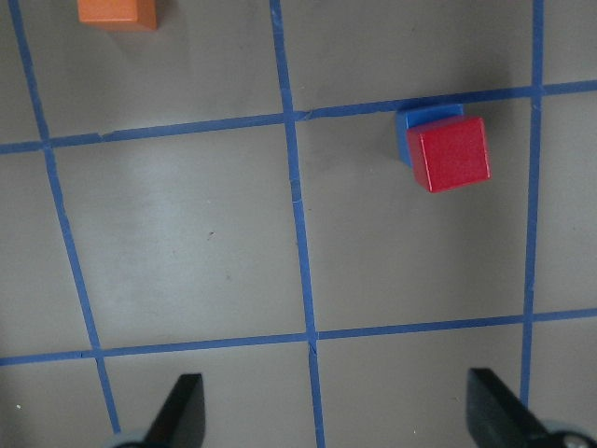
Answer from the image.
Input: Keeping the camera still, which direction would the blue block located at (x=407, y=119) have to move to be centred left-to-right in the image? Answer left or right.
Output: Left.
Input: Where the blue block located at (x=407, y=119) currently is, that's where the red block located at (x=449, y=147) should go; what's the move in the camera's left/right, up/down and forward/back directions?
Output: Left: 0.9 inches; up: 1.2 inches; forward: 1.5 inches.
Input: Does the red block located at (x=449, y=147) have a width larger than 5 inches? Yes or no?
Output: No.
